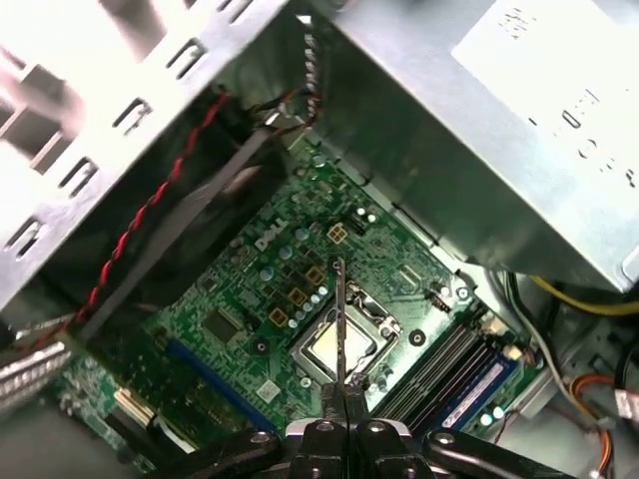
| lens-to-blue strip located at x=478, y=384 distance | 252 mm |
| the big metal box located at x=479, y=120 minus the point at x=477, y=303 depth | -141 mm |
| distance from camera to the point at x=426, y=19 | 124 mm |
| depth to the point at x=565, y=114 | 125 mm |
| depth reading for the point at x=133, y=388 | 197 mm |
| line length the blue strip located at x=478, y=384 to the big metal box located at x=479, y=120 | 188 mm |
